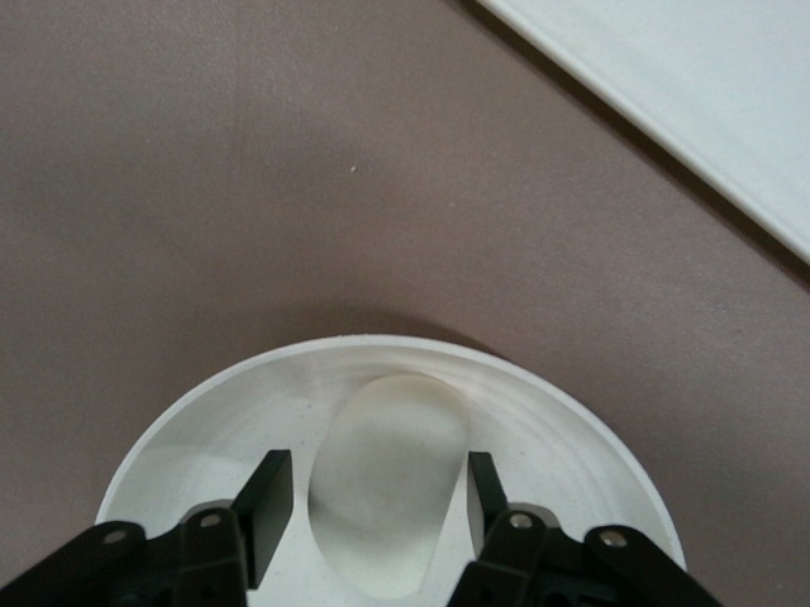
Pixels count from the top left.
The width of the bun is 4 cm.
At its longest, the bun measures roughly 6 cm.
